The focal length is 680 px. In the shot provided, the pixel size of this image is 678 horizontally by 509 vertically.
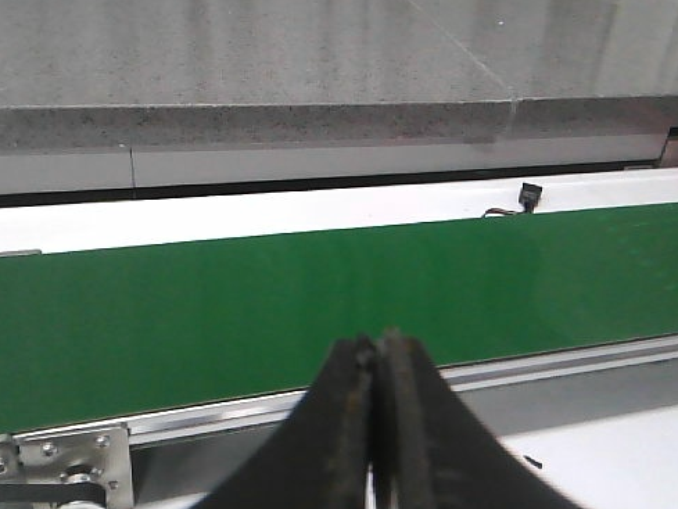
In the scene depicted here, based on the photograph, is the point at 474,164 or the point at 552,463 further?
the point at 474,164

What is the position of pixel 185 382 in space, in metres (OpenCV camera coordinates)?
(-0.084, 0.070, 0.383)

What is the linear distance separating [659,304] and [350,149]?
332mm

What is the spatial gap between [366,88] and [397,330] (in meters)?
0.332

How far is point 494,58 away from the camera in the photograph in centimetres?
78.0

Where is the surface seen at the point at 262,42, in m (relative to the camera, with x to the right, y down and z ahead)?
(-0.085, -0.237, 0.764)

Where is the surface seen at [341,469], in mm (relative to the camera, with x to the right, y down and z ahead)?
(0, 22, 73)

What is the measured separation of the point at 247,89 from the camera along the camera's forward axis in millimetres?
654

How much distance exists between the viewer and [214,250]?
0.482m

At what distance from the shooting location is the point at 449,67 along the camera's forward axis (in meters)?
0.748

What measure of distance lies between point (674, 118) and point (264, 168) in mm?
459

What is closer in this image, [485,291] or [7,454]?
[7,454]

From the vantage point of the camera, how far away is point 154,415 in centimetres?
36.5

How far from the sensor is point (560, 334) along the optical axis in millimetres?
439

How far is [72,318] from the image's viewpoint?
1.368 feet

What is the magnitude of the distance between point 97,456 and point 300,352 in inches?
4.66

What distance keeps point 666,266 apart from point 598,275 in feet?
0.200

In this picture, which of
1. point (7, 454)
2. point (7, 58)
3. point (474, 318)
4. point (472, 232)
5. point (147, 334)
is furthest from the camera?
point (7, 58)

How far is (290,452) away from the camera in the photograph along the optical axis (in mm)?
77

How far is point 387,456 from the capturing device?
0.098 meters

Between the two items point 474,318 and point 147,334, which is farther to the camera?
point 474,318

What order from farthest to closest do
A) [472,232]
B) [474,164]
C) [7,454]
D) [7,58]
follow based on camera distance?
[474,164]
[7,58]
[472,232]
[7,454]

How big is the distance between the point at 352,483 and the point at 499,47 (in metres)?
0.816
